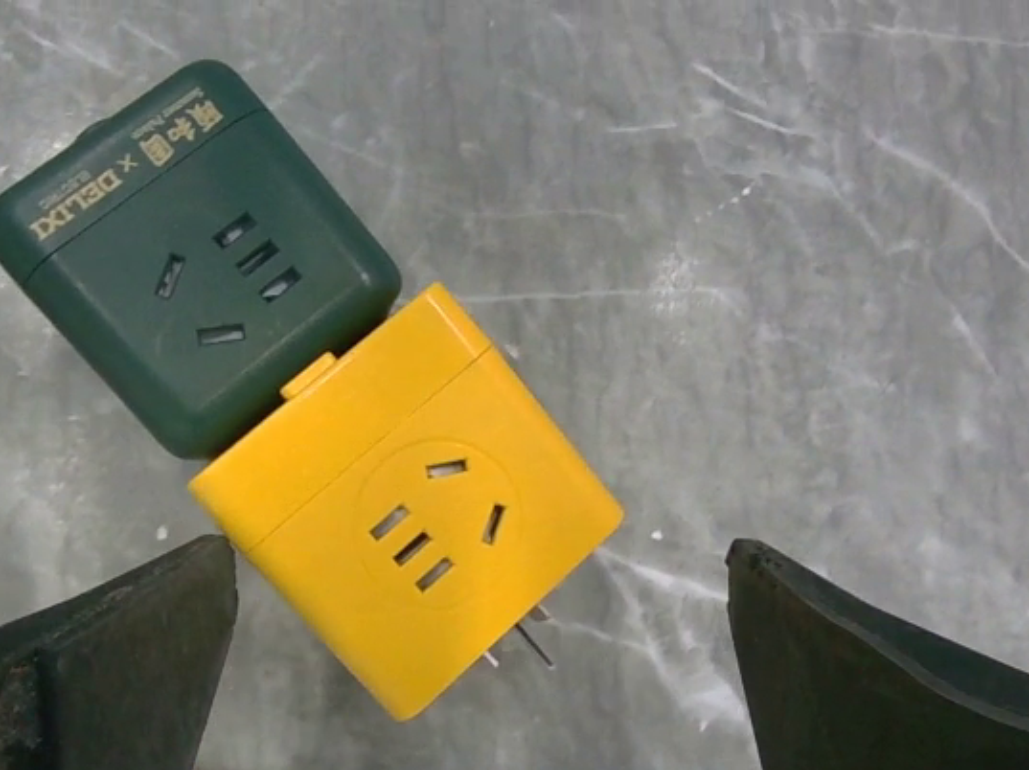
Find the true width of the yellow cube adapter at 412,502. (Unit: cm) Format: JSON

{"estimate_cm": 5.8}

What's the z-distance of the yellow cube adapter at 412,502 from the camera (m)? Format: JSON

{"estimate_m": 0.150}

